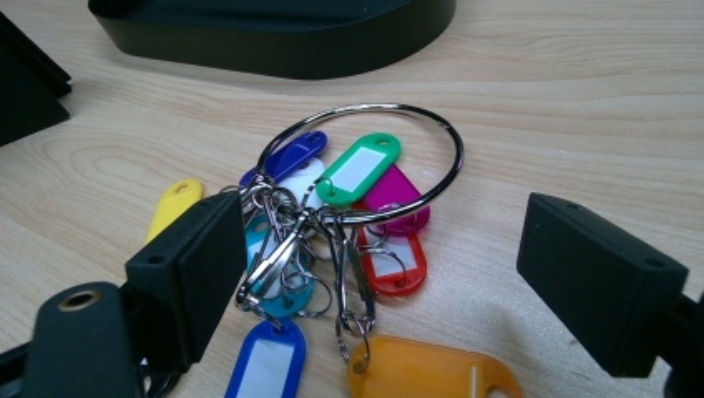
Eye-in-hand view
- What depth does the camera see the spot at pixel (80, 72) at? In millimeters, please.
- 275 mm
- Which one is closer to the lens, the spot at pixel (148, 138) or the spot at pixel (188, 58), in this image?
- the spot at pixel (148, 138)
- Now determine: the spot at pixel (447, 365) or the spot at pixel (155, 128), which is farther from the camera?
- the spot at pixel (155, 128)
